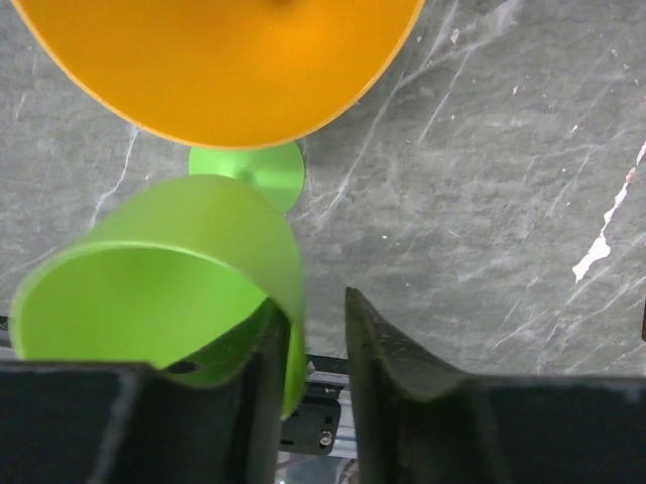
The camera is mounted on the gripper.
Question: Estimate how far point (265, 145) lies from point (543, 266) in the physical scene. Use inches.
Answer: I'd say 10.6 in.

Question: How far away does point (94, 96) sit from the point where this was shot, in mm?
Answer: Roughly 81 mm from the viewpoint.

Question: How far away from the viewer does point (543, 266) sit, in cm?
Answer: Maybe 28.7 cm.

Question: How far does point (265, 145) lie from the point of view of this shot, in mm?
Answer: Somewhere near 85 mm.

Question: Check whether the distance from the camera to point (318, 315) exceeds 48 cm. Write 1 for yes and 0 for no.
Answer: 0

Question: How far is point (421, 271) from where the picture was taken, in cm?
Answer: About 29.1 cm.

